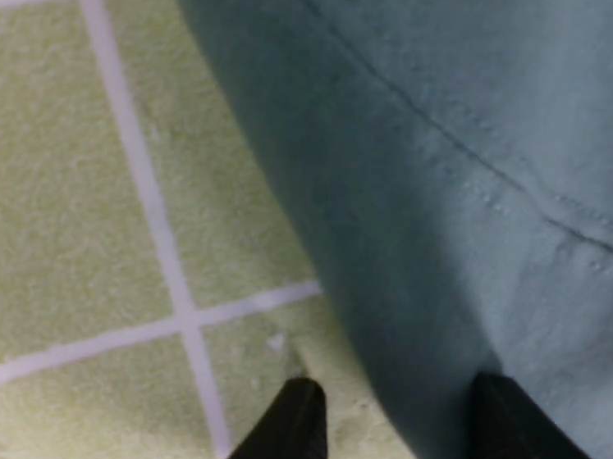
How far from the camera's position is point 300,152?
10.3 cm

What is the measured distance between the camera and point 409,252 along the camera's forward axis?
109mm

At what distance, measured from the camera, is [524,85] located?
0.344 feet

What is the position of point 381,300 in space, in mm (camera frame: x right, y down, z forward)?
(11, 11, 112)

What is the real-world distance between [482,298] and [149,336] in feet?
0.165

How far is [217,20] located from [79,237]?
34 millimetres

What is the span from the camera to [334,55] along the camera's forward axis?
9.9 cm

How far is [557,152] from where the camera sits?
0.361 ft

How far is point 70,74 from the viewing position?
0.095 meters

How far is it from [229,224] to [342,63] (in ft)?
0.090

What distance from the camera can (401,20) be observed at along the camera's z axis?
99 millimetres

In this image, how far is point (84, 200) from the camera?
101mm

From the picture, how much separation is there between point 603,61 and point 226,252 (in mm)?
62

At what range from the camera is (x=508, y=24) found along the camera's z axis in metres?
0.101

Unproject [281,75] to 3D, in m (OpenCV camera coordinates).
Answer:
(-0.003, -0.020, 0.099)

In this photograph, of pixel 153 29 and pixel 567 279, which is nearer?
pixel 153 29

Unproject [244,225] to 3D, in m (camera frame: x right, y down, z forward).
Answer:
(-0.009, -0.001, 0.106)

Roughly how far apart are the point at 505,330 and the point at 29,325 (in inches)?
2.78
